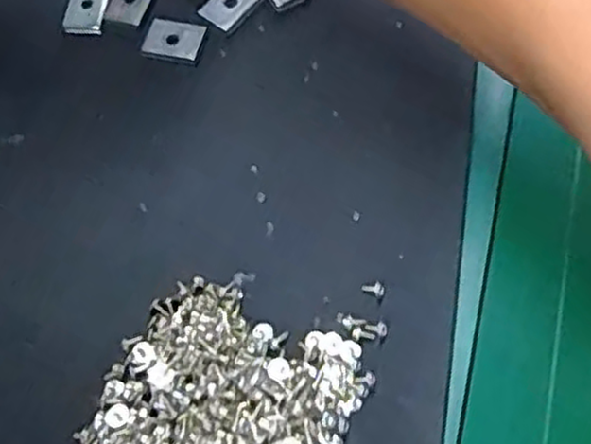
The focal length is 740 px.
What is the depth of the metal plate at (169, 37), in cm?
35.4
